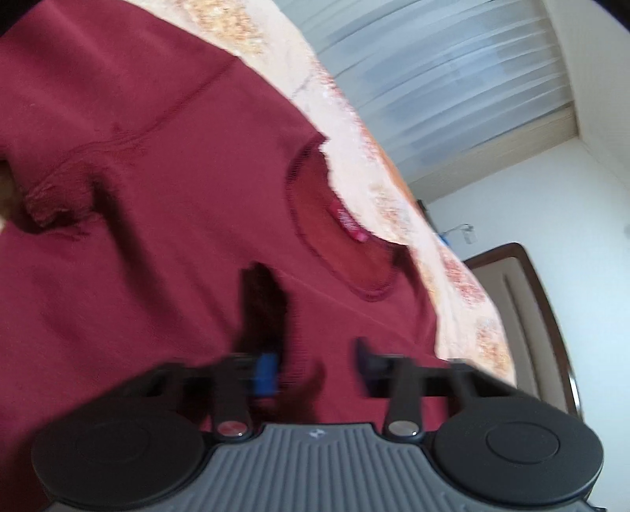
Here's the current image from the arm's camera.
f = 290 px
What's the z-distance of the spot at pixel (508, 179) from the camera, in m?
It's 2.237 m away.
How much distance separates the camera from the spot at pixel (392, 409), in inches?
It's 2.6 in away.
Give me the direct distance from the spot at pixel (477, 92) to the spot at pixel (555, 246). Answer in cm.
Estimated: 144.1 cm.
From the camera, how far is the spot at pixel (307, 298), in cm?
About 15.8 cm.
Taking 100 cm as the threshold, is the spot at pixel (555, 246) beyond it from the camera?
yes
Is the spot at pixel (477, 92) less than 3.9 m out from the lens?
yes
